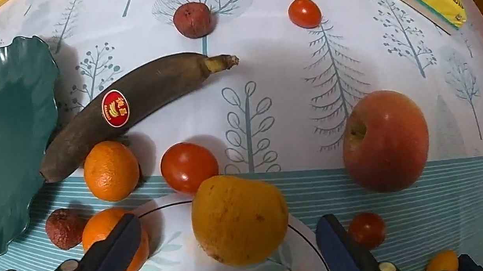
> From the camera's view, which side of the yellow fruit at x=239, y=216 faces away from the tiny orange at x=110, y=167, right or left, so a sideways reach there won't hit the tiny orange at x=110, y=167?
Right.
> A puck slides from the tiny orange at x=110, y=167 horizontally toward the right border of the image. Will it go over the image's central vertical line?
Yes.
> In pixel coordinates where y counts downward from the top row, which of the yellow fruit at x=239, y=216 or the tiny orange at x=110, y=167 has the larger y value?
The yellow fruit.
